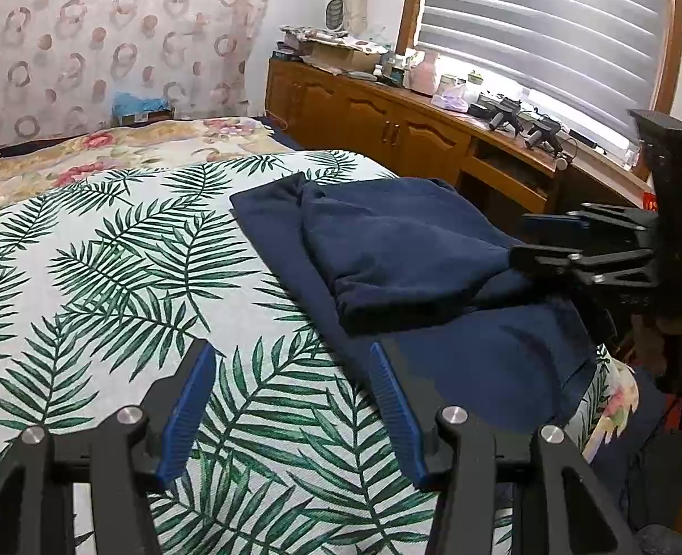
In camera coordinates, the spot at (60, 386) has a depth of 0.15 meters.
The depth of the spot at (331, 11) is 1.89 meters.
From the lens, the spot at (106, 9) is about 1.10 meters away.
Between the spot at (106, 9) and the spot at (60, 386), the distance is 2.03 meters.
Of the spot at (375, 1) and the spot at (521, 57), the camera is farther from the spot at (375, 1).
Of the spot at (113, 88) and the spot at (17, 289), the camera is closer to the spot at (17, 289).
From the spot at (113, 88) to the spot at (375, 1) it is 1.65 meters.
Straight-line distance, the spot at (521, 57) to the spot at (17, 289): 1.92 meters.
